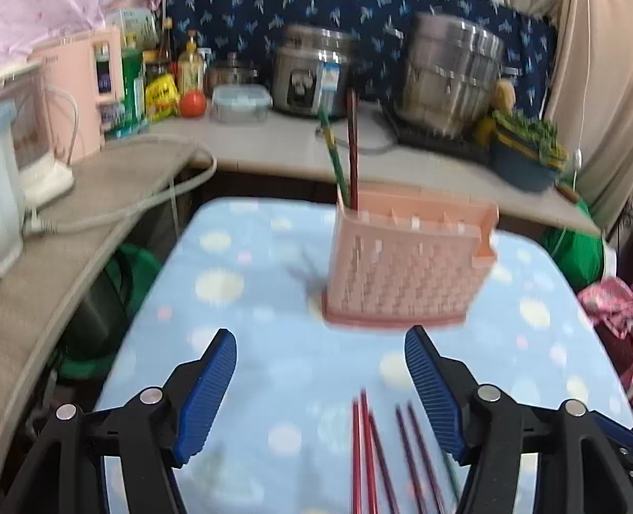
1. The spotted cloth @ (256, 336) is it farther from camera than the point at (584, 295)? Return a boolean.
false
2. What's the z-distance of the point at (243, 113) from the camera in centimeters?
I'd estimate 71.0 centimeters.
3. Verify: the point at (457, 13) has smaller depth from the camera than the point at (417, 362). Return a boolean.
false
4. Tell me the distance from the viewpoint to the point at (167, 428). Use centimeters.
Its depth is about 6.5 centimeters.
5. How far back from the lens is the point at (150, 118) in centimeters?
The point at (150, 118) sits about 70.9 centimeters away.
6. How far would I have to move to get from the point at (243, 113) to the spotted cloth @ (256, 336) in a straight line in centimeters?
Looks like 58.7 centimeters.
